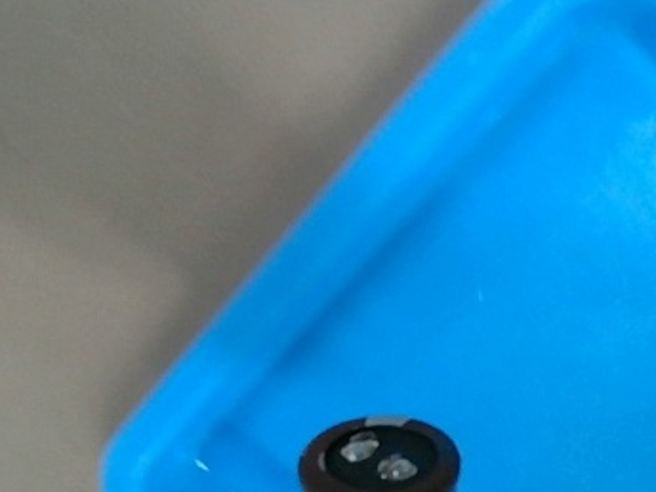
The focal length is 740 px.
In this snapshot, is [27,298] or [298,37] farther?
[27,298]

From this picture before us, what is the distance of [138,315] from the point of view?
10.99 inches

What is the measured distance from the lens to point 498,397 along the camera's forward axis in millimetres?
253

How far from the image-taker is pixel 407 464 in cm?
13.1

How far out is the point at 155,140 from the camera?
257mm

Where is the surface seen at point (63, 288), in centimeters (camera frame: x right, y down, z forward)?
(-9.4, 1.6, 28.2)

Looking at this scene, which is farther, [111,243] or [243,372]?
[111,243]

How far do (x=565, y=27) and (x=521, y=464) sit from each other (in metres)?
0.153

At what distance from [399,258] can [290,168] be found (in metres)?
0.046

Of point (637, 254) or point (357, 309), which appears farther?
point (357, 309)

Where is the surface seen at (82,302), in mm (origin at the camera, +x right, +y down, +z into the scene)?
(-88, 21, 282)

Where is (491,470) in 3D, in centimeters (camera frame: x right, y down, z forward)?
(6.0, 8.2, 26.2)

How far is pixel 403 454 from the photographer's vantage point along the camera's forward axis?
0.135m

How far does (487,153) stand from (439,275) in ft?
0.143

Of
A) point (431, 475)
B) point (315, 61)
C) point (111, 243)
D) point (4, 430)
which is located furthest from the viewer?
point (4, 430)

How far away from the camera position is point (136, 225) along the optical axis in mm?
268

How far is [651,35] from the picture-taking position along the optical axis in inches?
7.76

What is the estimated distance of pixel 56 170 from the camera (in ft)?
0.880

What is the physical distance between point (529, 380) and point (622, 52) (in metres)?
0.111

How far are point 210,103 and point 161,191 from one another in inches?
1.41

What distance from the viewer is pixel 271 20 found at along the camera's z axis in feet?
0.776

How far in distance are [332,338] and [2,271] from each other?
123 millimetres

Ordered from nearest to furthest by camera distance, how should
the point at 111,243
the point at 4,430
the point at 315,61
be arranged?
1. the point at 315,61
2. the point at 111,243
3. the point at 4,430
